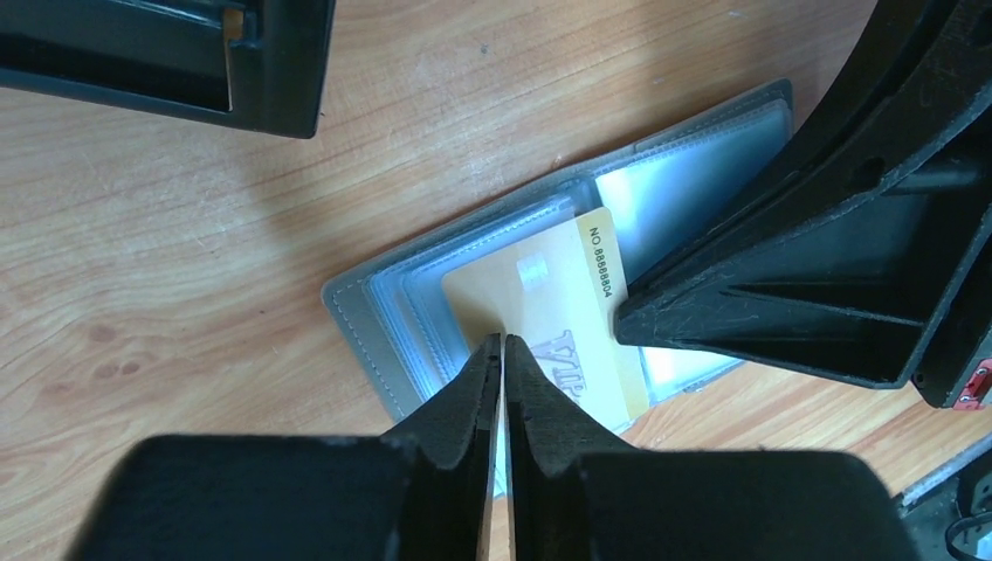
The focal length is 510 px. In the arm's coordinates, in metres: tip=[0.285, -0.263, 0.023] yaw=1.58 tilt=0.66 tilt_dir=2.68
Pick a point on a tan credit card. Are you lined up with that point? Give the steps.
Tan credit card: at (542, 291)
Spot straight below the gripper: (483, 323)
Gap right in the image ~ 0.015 m
Gap up in the image ~ 0.014 m
Image right, in the arm's axes = (cos(yaw), sin(yaw)) = (cos(1.58), sin(1.58)) = (-0.009, 1.000)
Image up, in the arm's axes = (-sin(yaw), cos(yaw)) = (-1.000, -0.009)
Move = gap right * image right + gap up * image up = 0.015 * (-0.009, 1.000) + 0.014 * (-1.000, -0.009) = (-0.014, 0.015) m
Target = tip + move = (0.285, -0.263) + (-0.014, 0.015) = (0.271, -0.248) m
Distance to move = sqrt((-0.014)**2 + 0.015**2) = 0.021 m
Lined up (within 0.02 m)? 0.021 >= 0.02, so no
